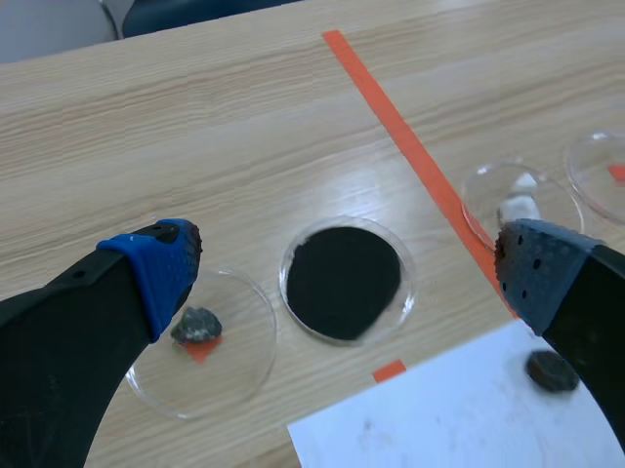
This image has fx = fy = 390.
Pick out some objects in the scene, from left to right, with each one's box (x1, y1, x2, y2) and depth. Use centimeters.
1. clear petri dish: [126, 267, 276, 419]; 22.9 cm
2. dark gray rock: [170, 307, 223, 344]; 22.7 cm
3. clear petri dish: [278, 215, 417, 346]; 25.3 cm
4. black powder: [286, 227, 401, 340]; 26.1 cm
5. white paper sheet: [289, 321, 625, 468]; 22.4 cm
6. orange tape strip: [322, 30, 503, 300]; 30.1 cm
7. orange tape strip: [372, 360, 406, 383]; 23.5 cm
8. clear petri dish: [461, 160, 585, 251]; 30.1 cm
9. white stone: [499, 195, 541, 224]; 27.7 cm
10. clear petri dish: [565, 131, 625, 222]; 32.0 cm

